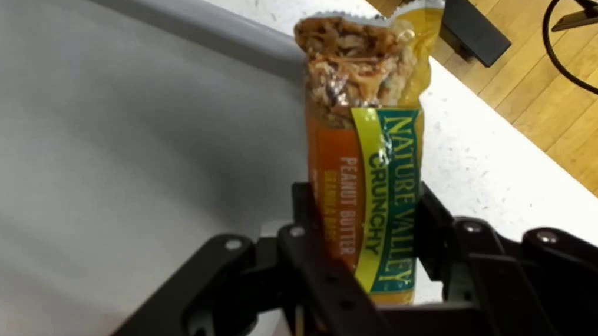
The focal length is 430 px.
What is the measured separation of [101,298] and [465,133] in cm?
22.5

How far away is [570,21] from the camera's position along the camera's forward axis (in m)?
0.39

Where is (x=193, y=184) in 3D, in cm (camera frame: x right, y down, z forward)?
(-5.7, 0.9, 23.2)

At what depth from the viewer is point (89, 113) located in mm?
221

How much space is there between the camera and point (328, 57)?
14.0 centimetres

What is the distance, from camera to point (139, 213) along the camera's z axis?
0.773ft

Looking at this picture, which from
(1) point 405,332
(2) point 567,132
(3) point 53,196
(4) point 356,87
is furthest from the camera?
(2) point 567,132

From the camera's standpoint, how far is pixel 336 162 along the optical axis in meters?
0.14

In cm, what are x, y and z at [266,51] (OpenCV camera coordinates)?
(-1.5, -5.5, 20.2)

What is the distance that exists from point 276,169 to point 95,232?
10.9cm

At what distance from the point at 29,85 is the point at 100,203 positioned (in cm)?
7.1

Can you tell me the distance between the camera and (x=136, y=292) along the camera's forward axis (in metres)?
0.25

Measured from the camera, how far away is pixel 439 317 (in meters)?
0.09

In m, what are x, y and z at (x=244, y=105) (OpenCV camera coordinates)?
(-0.028, -0.033, 0.221)

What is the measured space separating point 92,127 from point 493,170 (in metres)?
0.21

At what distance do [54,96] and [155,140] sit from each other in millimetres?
57

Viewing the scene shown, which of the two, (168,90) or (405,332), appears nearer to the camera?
(405,332)

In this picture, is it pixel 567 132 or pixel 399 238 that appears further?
pixel 567 132

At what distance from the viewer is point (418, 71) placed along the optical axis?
0.468 feet

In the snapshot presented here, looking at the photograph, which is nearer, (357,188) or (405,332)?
(405,332)

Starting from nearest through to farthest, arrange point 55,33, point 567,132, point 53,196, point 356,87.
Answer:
1. point 356,87
2. point 55,33
3. point 53,196
4. point 567,132

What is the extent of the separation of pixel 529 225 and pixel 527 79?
96.9cm

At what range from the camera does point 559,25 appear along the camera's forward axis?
1.337 feet
